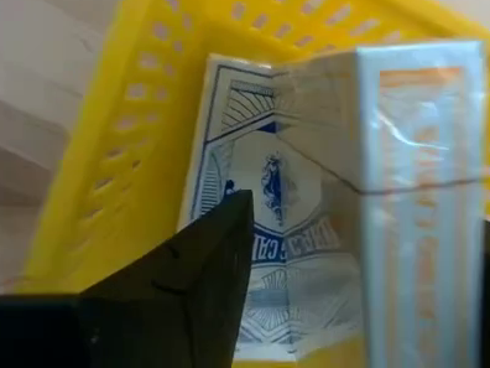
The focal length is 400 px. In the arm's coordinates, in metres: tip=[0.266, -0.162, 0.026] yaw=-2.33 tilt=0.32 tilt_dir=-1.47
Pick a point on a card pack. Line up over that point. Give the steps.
Card pack: pixel (418, 181)
Going straight down, the gripper lands at: (338, 211)
Gap right in the image ≈ -0.005 m (as if seen from straight overhead; perspective puts the point's pixel right of the landing spot)
Gap up in the image ≈ 0.020 m
Image right, in the arm's axes = (cos(yaw), sin(yaw)) = (cos(-2.33), sin(-2.33)) = (-0.688, -0.725)
Image up, in the arm's axes = (-sin(yaw), cos(yaw)) = (0.725, -0.688)
Move = gap right × image right + gap up × image up = -0.005 × (-0.688, -0.725) + 0.020 × (0.725, -0.688) = (0.018, -0.010) m
Goal = tip + move = (0.266, -0.162) + (0.018, -0.010) = (0.284, -0.172) m
Distance to move = √(0.018² + (-0.010)²) = 0.021 m
Lined up before the move (within 0.02 m)? 0.021 ≥ 0.02, so no
